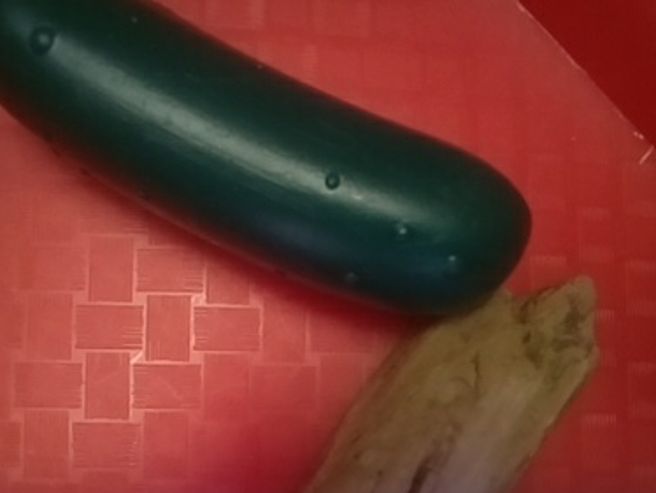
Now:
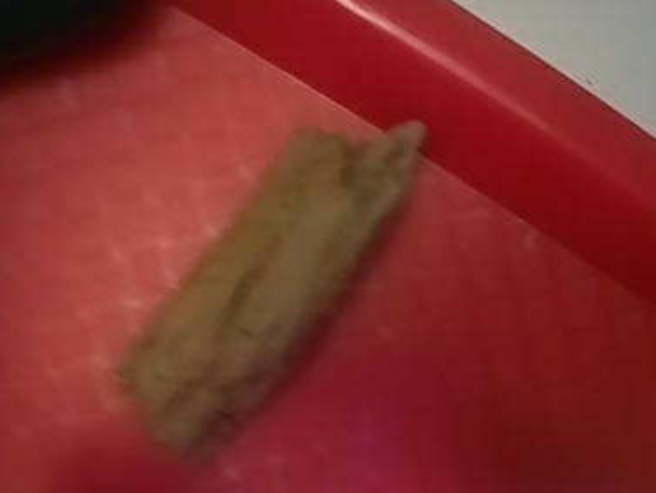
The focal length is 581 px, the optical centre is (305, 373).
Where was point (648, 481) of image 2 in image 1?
out of view
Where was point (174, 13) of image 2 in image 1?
out of view
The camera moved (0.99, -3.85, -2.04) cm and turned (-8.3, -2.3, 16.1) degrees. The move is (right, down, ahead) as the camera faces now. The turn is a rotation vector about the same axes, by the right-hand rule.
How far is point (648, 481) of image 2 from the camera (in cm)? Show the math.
In image 1: out of view, so can't triangulate
Depth ≈ 11.5 cm
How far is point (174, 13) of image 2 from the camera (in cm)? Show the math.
In image 1: out of view, so can't triangulate
Depth ≈ 10.1 cm
